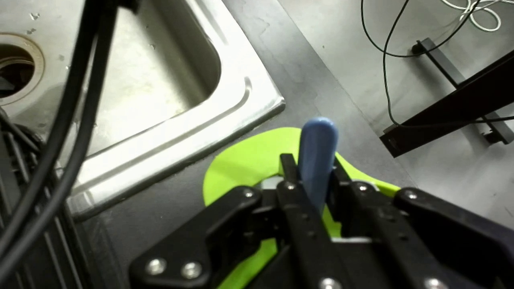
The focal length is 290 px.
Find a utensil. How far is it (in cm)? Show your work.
Location: (318, 146)
Edge pixels: (298, 161), (332, 167)
Size in the image = √((332 - 298)² + (167 - 161)²) = 35 px
Actual size ≈ 1.7 cm
Depth = focal length · actual size / size in the image = 290 · 1.7 / 35 = 14.1 cm
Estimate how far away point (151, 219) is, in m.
0.239
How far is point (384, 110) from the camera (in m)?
1.369
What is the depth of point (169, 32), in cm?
40.8
